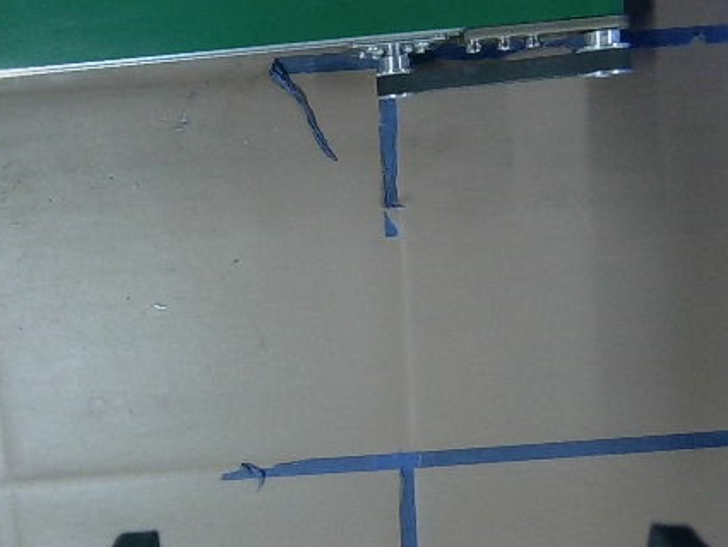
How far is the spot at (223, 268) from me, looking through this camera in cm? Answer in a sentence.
As far as I can tell, the spot at (223, 268) is 46.6cm from the camera.
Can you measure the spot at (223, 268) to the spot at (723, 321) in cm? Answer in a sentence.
The direct distance between the spot at (223, 268) and the spot at (723, 321) works out to 29.9cm.
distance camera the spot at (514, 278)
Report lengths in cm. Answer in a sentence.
From where the picture was taken, the spot at (514, 278) is about 47.3cm away.
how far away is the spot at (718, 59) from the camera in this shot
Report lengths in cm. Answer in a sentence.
The distance from the camera to the spot at (718, 59) comes out to 45.5cm.
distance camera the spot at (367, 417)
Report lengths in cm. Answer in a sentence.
The distance between the lens and the spot at (367, 417) is 48.5cm.
